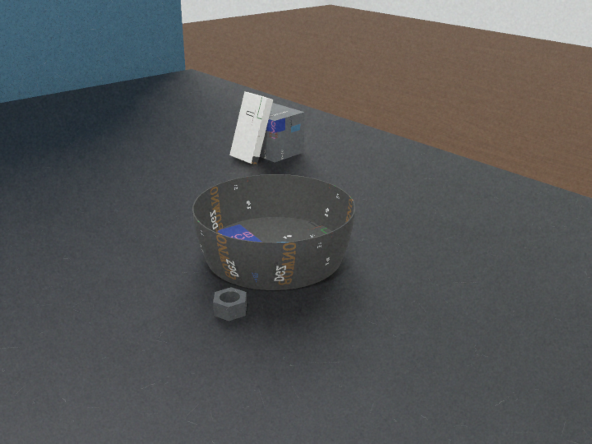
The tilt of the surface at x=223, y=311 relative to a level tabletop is 90 degrees.
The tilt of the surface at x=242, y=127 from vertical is 20 degrees.
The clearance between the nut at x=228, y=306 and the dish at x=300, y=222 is 19 mm.
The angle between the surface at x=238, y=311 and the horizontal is 90 degrees.
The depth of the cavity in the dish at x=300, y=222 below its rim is 44 mm.
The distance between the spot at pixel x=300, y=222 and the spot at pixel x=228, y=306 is 173 mm.
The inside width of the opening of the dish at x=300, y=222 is 146 mm.
